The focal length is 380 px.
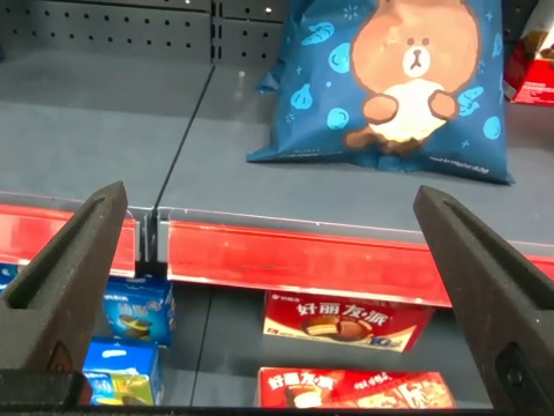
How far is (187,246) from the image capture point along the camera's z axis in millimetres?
255

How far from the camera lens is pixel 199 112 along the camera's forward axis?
37.7cm

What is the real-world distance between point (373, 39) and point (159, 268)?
8.96 inches

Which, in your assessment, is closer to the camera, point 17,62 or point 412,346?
point 17,62

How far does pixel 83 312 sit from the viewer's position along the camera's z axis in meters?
0.086

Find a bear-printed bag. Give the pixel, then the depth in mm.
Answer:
[398,81], 287 mm

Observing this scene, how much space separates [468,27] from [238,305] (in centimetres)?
56.1

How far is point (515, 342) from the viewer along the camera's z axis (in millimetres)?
82

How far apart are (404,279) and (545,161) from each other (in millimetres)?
214

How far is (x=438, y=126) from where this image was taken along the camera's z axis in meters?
0.296

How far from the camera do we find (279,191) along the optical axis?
0.286m

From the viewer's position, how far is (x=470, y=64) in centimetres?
28.5

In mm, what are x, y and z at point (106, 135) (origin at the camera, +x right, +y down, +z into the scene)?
(-150, -64, 323)

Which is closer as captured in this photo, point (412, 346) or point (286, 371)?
point (286, 371)

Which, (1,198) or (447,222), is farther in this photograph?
(1,198)

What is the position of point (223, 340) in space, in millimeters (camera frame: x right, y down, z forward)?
(-93, 228, 648)

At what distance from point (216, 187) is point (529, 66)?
15.77 inches

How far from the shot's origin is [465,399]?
24.61 inches
